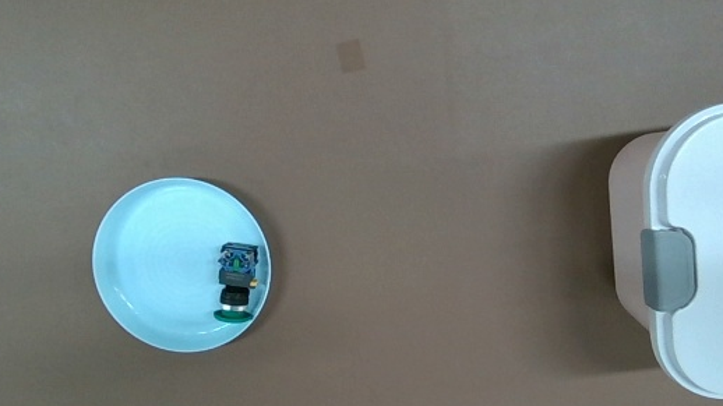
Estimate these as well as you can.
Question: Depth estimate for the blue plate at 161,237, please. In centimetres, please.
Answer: 56.7 centimetres

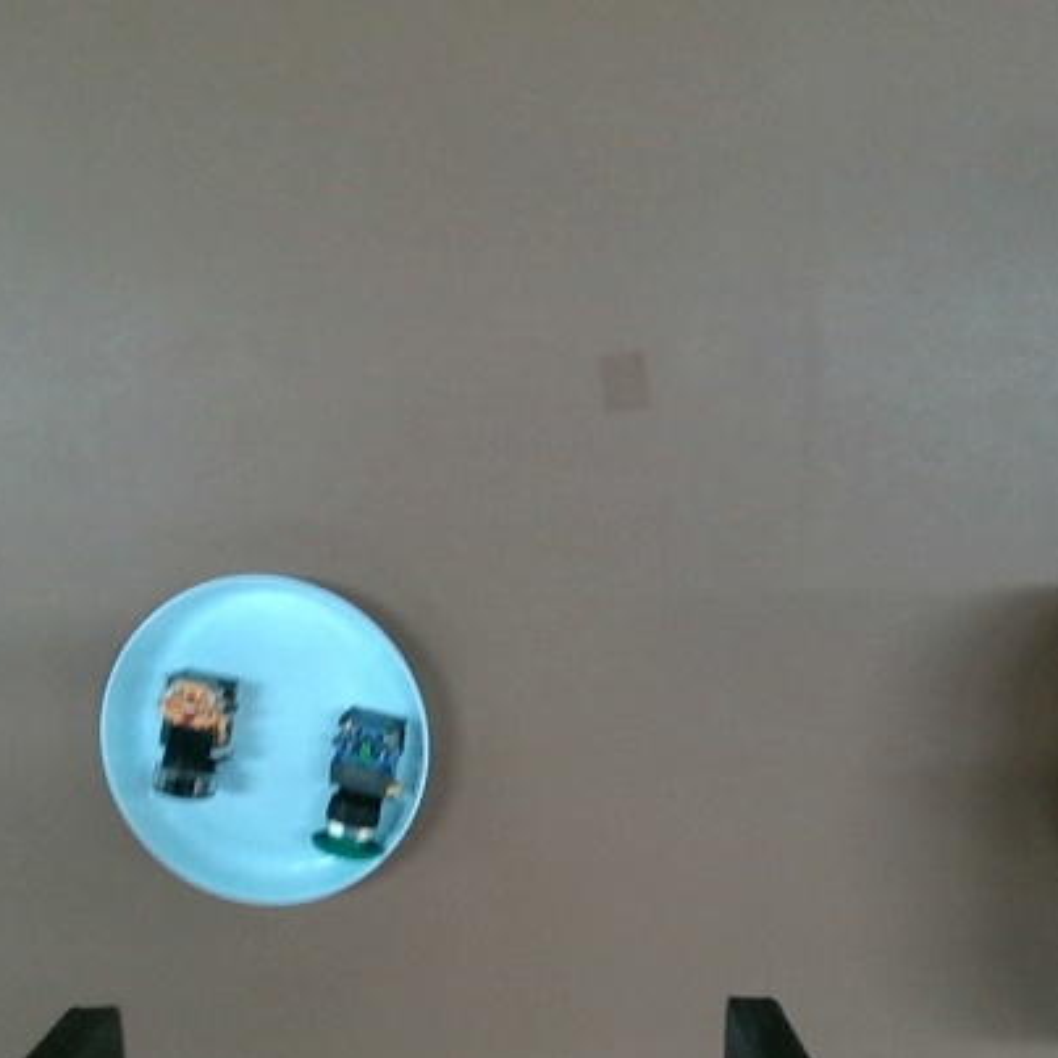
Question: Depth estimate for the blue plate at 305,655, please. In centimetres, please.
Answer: 56.6 centimetres

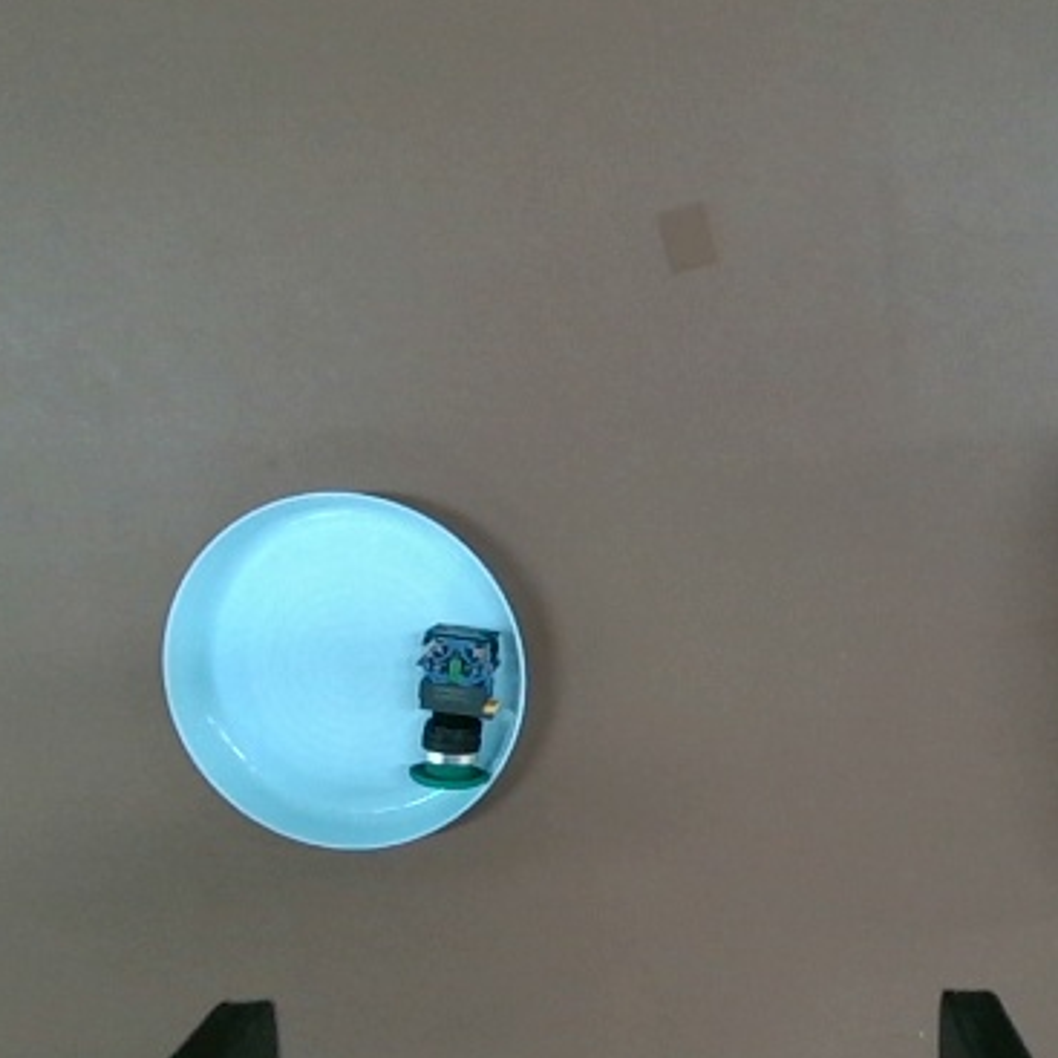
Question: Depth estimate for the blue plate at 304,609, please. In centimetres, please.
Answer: 57.2 centimetres

